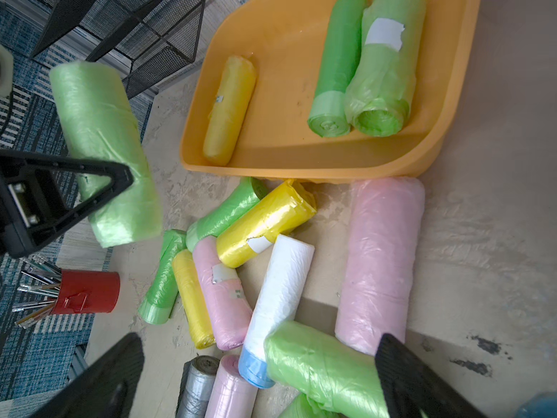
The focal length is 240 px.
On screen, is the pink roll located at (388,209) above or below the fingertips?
above
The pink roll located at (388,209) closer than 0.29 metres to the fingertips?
yep
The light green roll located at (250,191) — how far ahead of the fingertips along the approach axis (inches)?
9.0 inches
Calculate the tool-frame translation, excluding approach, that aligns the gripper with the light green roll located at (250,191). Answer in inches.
0.5 inches to the left; 1.1 inches down
